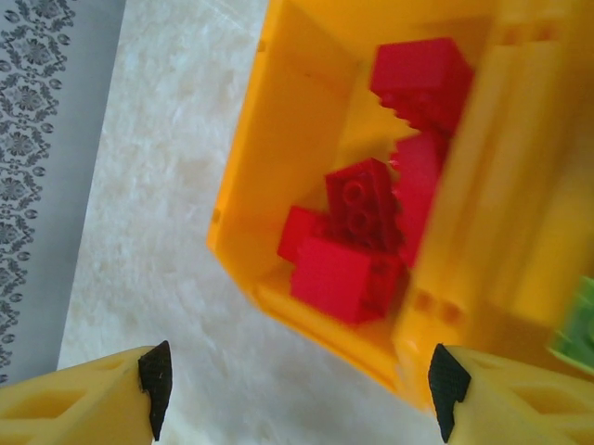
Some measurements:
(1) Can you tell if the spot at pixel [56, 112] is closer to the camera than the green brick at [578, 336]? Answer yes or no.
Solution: no
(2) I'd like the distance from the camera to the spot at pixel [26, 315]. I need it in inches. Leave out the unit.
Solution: 20
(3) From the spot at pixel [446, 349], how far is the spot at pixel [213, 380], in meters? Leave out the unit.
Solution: 0.26
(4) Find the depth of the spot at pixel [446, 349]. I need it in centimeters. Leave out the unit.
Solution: 8
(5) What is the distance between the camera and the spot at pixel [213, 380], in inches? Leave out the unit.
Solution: 12
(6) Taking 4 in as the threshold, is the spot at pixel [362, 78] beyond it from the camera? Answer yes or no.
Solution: yes
